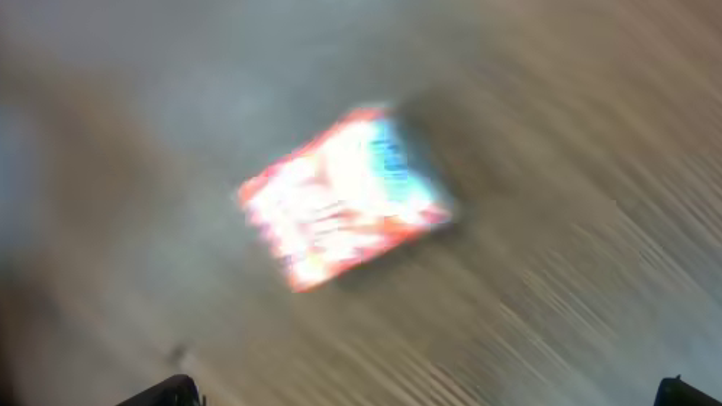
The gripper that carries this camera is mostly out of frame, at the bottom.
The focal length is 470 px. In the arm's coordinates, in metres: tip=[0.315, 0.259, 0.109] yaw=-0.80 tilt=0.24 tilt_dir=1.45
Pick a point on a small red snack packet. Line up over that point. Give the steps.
Small red snack packet: at (348, 199)
Where the gripper would land: (467, 242)
Offset right in the image ≈ -0.042 m
Offset up in the image ≈ 0.024 m
Image right, in the arm's axes = (cos(yaw), sin(yaw)) = (cos(-0.80), sin(-0.80)) = (0.697, -0.717)
Image up, in the arm's axes = (-sin(yaw), cos(yaw)) = (0.717, 0.697)
Move = offset right × image right + offset up × image up = -0.042 × (0.697, -0.717) + 0.024 × (0.717, 0.697) = (-0.012, 0.047) m
New position = tip + move = (0.315, 0.259) + (-0.012, 0.047) = (0.303, 0.306) m
Length of the move = √((-0.012)² + 0.047²) = 0.049 m
Lined up before the move (within 0.02 m)? 0.049 ≥ 0.02, so no
